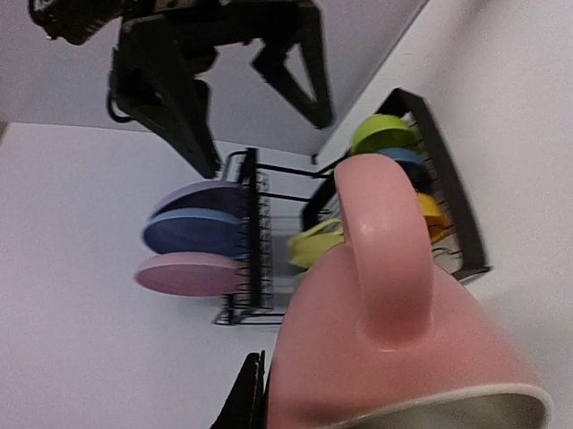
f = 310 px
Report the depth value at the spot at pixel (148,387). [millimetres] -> 498 mm.
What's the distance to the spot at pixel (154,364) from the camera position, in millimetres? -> 525 mm.
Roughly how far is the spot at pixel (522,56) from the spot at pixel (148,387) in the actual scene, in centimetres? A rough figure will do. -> 81 cm.
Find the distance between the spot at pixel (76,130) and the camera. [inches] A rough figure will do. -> 27 in.
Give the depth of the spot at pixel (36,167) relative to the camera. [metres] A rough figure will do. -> 0.61 m.
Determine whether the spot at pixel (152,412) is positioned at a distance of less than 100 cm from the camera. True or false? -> True.
